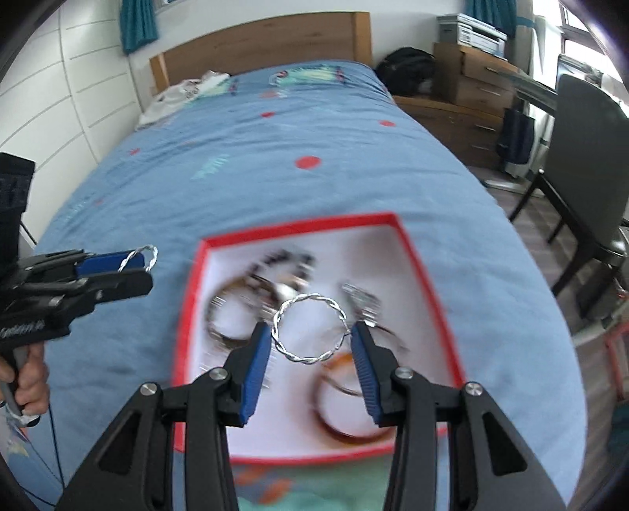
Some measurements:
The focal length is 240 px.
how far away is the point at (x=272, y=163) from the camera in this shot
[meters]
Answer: 0.404
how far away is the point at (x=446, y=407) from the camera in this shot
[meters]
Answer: 0.061
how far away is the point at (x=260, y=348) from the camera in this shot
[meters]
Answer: 0.096
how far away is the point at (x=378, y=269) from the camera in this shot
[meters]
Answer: 0.234
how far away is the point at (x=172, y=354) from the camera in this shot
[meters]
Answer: 0.188
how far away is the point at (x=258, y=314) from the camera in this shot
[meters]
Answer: 0.217
